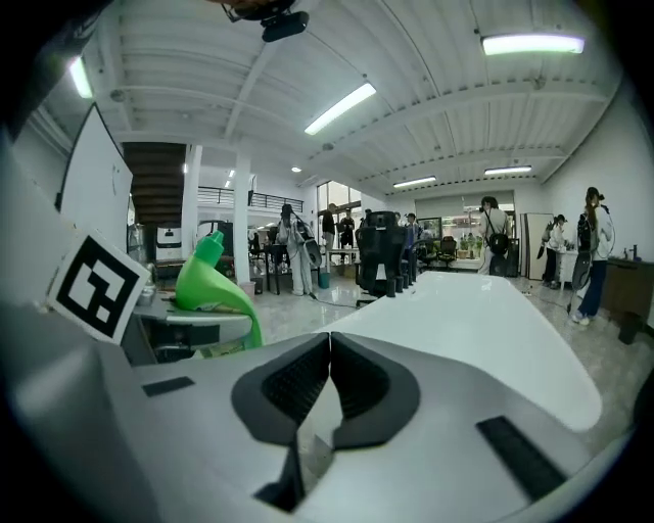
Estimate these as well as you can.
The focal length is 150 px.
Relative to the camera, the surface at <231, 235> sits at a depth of 8.7 ft.
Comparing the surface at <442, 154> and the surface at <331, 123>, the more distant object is the surface at <442, 154>.
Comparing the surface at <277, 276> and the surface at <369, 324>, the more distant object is the surface at <277, 276>.
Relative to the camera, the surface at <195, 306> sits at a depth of 0.4 ft.
